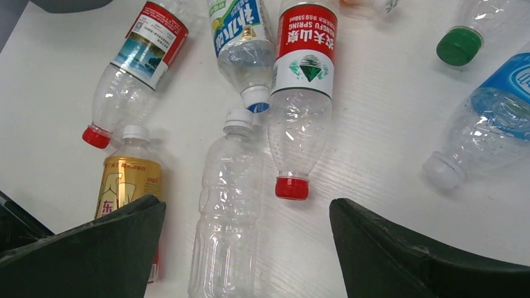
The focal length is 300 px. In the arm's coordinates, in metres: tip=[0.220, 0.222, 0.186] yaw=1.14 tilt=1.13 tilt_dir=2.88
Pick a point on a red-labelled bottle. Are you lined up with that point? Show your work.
Red-labelled bottle: at (300, 83)
Spot straight below the gripper: (303, 220)
Gap right in the image ≈ 0.011 m
Gap up in the image ≈ 0.123 m
Image right, in the arm's axes = (cos(yaw), sin(yaw)) = (cos(1.14), sin(1.14)) = (0.418, 0.909)
Image up, in the arm's axes = (-sin(yaw), cos(yaw)) = (-0.909, 0.418)
Move = gap right × image right + gap up × image up = 0.011 × (0.418, 0.909) + 0.123 × (-0.909, 0.418) = (-0.107, 0.061) m
Target = tip + move = (0.220, 0.222) + (-0.107, 0.061) = (0.113, 0.283) m
Distance to move = √((-0.107)² + 0.061²) = 0.123 m
Lined up (within 0.02 m)? 0.123 ≥ 0.02, so no
